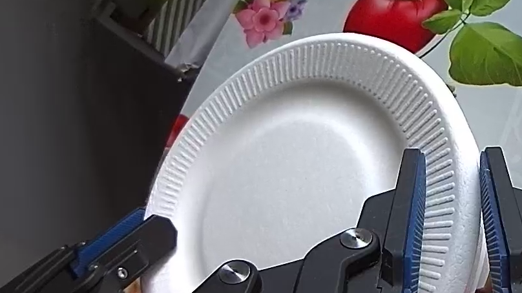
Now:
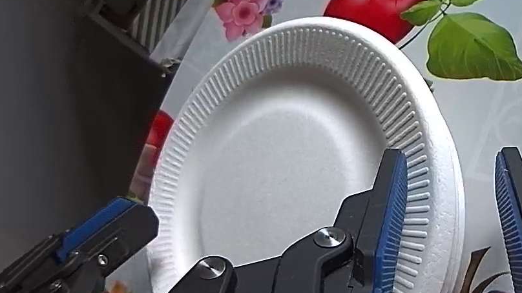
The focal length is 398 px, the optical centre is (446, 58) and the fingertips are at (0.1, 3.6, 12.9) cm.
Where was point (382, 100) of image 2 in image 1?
[404, 108]
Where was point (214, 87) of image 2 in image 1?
[230, 96]
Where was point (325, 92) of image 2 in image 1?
[345, 103]
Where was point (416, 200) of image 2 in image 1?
[441, 204]
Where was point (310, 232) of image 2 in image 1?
[334, 233]
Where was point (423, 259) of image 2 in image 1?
[447, 261]
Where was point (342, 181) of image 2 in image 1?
[360, 188]
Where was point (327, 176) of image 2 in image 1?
[344, 184]
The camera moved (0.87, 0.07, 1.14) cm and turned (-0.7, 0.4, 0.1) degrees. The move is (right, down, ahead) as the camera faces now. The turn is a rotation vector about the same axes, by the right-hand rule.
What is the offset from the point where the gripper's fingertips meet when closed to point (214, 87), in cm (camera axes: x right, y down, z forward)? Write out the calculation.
Same point in image 1: (230, 96)
Lens distortion: too large to triangulate
Estimated depth ≈ 17.3 cm
Right of the camera ≈ -11.5 cm
Down from the camera ≈ 1.4 cm
Offset = (right, down, depth) - fingertips = (-11.5, 1.4, 17.3) - (0.1, 3.6, 12.9) = (-11.6, -2.2, 4.4) cm
Between the fingers? no
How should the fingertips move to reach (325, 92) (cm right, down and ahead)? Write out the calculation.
Same point in image 1: (345, 103)
Lens distortion: too large to triangulate
Estimated depth ≈ 16.2 cm
Right of the camera ≈ -5.1 cm
Down from the camera ≈ 1.4 cm
Offset = (right, down, depth) - fingertips = (-5.1, 1.4, 16.2) - (0.1, 3.6, 12.9) = (-5.2, -2.2, 3.3) cm
Between the fingers? no
